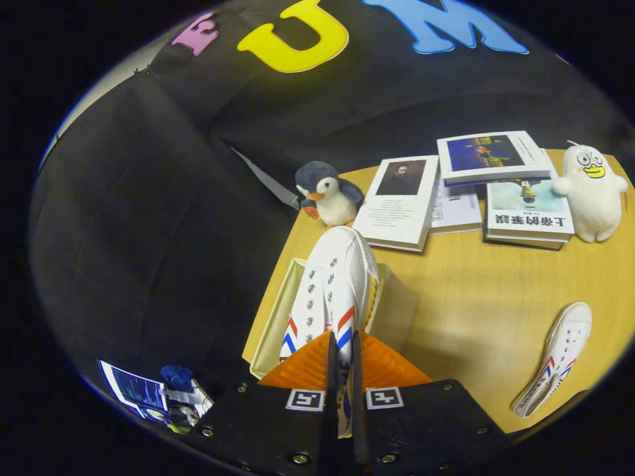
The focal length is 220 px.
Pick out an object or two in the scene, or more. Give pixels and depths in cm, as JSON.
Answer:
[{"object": "table", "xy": [484, 291], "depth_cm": 29.0}, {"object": "shoe", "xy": [331, 291], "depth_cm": 14.8}, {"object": "open box", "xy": [395, 311], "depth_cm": 28.1}]

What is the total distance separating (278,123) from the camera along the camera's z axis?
74.1cm

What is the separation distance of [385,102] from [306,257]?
1.967ft

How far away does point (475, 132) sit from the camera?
0.44 m

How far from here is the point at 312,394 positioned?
0.210ft

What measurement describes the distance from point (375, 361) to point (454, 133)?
0.71 meters

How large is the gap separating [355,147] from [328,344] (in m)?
0.78

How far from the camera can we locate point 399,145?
25.38 inches

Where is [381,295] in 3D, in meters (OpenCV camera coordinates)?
(0.078, 0.081, 0.248)

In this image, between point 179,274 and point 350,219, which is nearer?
point 350,219

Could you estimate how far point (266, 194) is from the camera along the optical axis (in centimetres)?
113.7

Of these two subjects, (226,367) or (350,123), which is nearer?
(350,123)

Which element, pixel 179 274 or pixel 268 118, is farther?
pixel 179 274

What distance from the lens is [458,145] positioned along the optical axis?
0.39 m

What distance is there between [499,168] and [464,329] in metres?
0.35

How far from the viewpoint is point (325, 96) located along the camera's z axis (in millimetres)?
560

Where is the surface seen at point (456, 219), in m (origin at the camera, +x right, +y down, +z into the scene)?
(0.278, -0.047, 0.374)

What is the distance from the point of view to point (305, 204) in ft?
2.03
